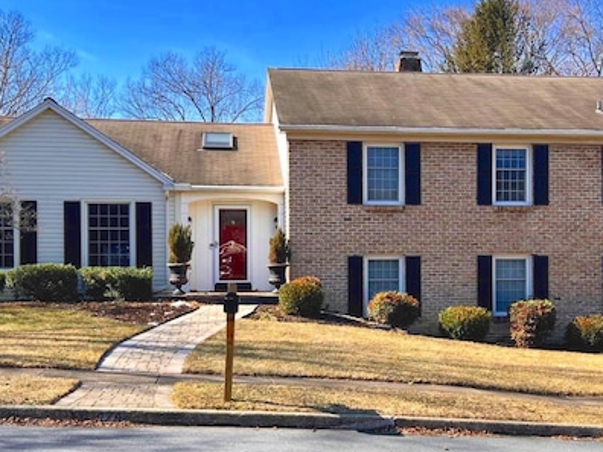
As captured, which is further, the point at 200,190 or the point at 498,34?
the point at 498,34

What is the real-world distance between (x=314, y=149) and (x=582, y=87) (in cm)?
1003

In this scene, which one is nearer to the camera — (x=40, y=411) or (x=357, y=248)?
(x=40, y=411)

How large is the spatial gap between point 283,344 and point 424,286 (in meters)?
6.70

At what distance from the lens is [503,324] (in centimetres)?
1781

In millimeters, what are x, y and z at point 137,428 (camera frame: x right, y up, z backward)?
(-1688, -2095, -7090)

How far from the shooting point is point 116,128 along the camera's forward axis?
22.2 m

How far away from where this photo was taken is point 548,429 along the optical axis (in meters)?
7.57

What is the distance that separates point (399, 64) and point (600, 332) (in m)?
12.3

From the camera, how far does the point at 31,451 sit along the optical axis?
613 centimetres

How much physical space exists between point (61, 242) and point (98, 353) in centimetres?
822

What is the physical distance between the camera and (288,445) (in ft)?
21.8

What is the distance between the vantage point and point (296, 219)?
700 inches

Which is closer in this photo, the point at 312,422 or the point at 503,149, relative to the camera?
the point at 312,422

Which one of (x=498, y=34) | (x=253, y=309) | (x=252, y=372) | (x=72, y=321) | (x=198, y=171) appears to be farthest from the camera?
(x=498, y=34)

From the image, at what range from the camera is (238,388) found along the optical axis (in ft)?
28.6

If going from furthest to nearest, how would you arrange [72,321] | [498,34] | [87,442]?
[498,34], [72,321], [87,442]

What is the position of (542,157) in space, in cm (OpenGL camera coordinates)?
(656, 187, -1834)

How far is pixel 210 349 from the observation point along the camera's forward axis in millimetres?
11407

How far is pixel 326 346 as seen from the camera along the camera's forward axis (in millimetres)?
12496

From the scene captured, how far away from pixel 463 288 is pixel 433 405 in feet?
33.0

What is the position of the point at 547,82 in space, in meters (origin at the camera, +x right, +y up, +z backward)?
(8.12, 4.72, -22.39)

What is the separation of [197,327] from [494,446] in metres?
7.91
